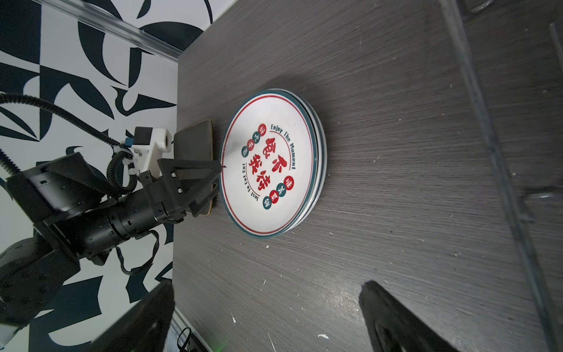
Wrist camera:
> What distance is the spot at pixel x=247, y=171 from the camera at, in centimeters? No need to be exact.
34 cm.
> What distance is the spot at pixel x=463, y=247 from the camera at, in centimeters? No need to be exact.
17 cm.
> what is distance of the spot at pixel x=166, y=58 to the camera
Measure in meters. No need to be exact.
0.64 m.
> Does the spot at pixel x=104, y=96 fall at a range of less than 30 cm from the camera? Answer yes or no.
No.
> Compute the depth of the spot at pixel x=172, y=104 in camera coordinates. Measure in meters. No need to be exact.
0.66 m.
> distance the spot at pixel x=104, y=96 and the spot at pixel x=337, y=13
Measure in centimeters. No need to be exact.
61 cm.
